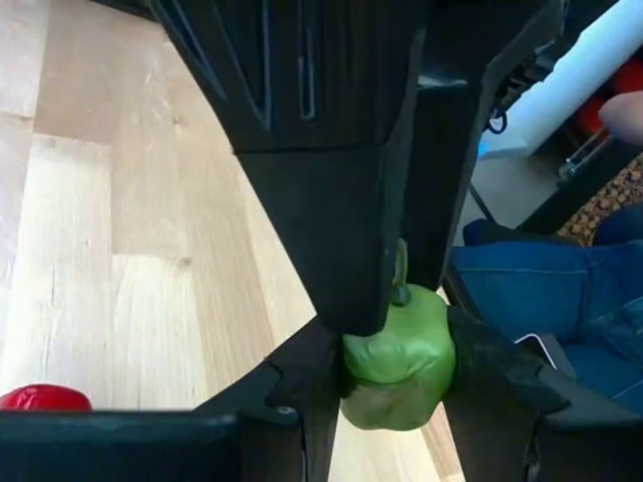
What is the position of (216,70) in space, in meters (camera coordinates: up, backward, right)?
(0.027, -0.070, -0.016)

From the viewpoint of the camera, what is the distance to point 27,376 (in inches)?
8.42

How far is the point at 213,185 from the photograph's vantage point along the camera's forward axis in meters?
0.351

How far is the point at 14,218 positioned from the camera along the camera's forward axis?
0.261 metres

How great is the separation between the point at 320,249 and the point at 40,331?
0.213 metres

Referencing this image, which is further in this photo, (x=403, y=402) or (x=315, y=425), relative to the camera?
(x=403, y=402)

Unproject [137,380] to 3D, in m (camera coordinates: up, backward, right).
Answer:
(-0.074, -0.234, -0.096)

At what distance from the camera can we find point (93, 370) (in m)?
0.228

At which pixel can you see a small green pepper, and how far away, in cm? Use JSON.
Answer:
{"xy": [397, 354], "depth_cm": 8.3}

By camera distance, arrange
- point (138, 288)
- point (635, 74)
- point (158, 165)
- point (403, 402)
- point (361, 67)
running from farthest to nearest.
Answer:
point (635, 74), point (158, 165), point (138, 288), point (403, 402), point (361, 67)

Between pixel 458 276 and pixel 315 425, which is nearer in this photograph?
pixel 315 425

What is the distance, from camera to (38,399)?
7.37 inches

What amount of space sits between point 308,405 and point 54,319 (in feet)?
0.733

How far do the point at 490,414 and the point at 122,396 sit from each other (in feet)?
0.690

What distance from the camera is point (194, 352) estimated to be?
0.257 meters

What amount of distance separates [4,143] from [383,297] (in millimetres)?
308

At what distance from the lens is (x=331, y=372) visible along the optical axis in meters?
0.075

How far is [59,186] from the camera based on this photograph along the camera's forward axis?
0.946 feet
